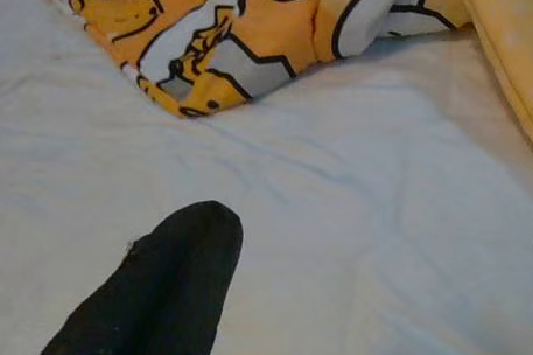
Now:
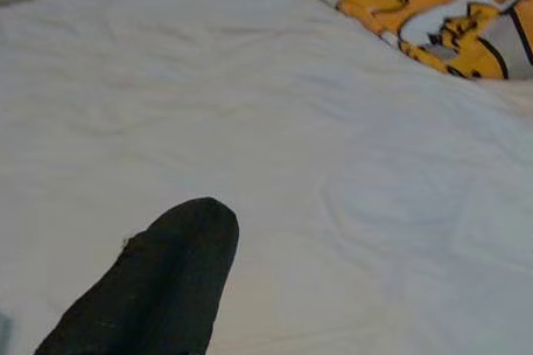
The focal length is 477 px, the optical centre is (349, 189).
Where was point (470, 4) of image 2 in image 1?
[217, 8]
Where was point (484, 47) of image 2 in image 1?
[212, 75]
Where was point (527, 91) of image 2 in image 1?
[267, 128]
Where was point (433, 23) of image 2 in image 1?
[179, 43]
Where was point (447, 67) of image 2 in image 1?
[181, 109]
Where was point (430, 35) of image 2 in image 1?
[172, 62]
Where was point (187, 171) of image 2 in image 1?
out of view
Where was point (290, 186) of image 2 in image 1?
out of view
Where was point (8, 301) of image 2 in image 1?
out of view
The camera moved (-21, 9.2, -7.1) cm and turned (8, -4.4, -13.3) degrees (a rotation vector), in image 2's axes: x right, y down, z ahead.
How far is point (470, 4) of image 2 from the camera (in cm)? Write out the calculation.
Match in image 1: (217, 8)
Lens distortion: small
With the camera's turn undone = (217, 8) rotated by (-8, 4.4, 13.3) degrees = (295, 63)
Parallax in x = 295 - 470 = -175 px
Pixels from centre = 295 - 349 = -54 px
Depth = (focal length * move right - pixels from centre * move ahead) / parallax = (477 * (-21) - (-54) * (-7.1)) / (-175) = (-10017 - 383.4) / (-175) = -10400.4 / (-175) = 59.4 cm
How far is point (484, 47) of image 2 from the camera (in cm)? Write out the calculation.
Match in image 1: (212, 75)
Lens distortion: small
With the camera's turn undone = (212, 75) rotated by (-8, 4.4, 13.3) degrees = (275, 121)
Parallax in x = 275 - 484 = -209 px
Pixels from centre = 275 - 349 = -74 px
Depth = (focal length * move right - pixels from centre * move ahead) / parallax = (477 * (-21) - (-74) * (-7.1)) / (-209) = (-10017 - 525.4) / (-209) = -10542.4 / (-209) = 50.4 cm
